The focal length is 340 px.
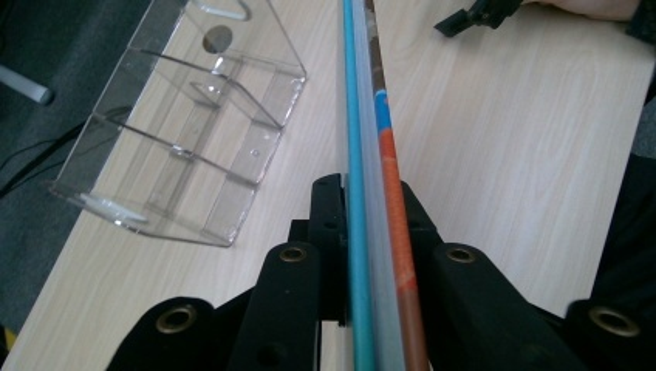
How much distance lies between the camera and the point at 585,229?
328mm

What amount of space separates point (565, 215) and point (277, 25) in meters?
0.35

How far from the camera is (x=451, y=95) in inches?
15.27

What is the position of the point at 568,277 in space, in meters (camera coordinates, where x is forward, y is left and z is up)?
(0.322, -0.233, -0.089)

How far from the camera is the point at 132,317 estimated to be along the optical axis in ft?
1.37

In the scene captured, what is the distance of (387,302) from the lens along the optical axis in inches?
2.57

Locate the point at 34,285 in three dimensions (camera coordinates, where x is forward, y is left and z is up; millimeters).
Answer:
(1265, 1114, -378)

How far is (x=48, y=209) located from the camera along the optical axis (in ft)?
4.37

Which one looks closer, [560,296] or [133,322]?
[560,296]

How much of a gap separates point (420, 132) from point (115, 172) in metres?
0.42

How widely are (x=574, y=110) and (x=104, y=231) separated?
0.60 m

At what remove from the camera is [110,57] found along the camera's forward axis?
1.44 m

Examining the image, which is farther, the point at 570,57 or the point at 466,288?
the point at 570,57

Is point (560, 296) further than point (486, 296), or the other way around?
point (560, 296)

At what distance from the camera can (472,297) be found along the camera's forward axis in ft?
0.20

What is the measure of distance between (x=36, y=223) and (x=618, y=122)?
1.78 metres

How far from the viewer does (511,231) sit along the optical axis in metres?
0.34
